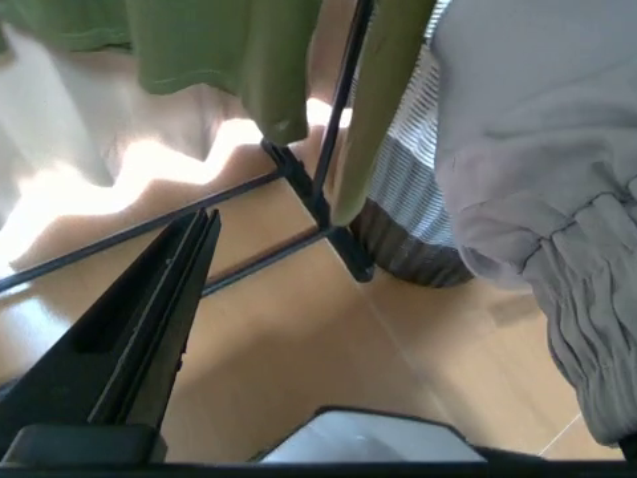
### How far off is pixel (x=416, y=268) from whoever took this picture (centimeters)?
81.2 centimeters

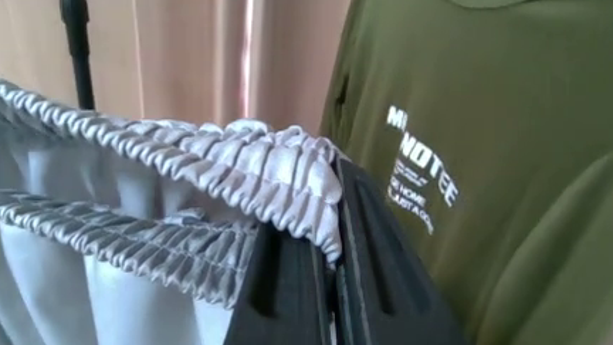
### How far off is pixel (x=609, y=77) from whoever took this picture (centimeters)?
21.4 centimeters

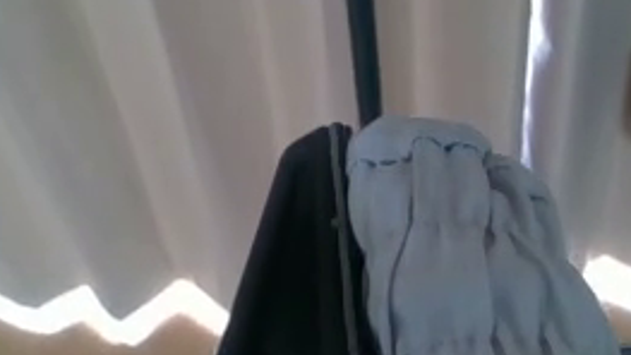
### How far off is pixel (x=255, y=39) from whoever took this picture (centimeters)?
94.5 centimeters

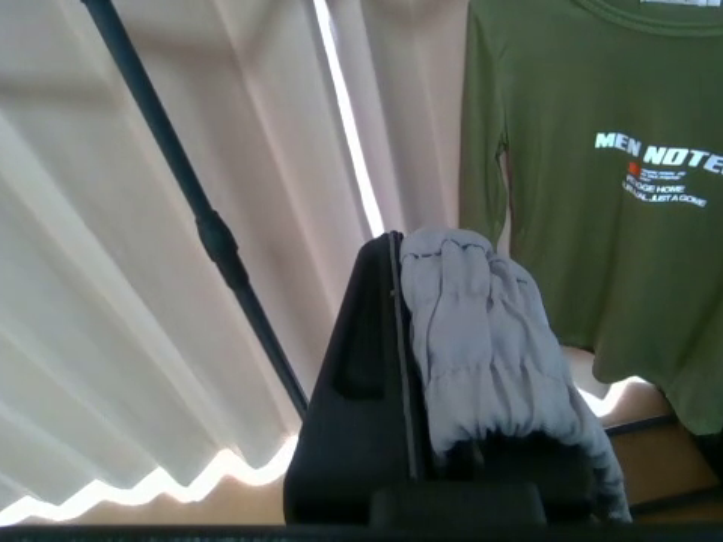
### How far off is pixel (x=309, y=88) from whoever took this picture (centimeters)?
60.7 centimeters

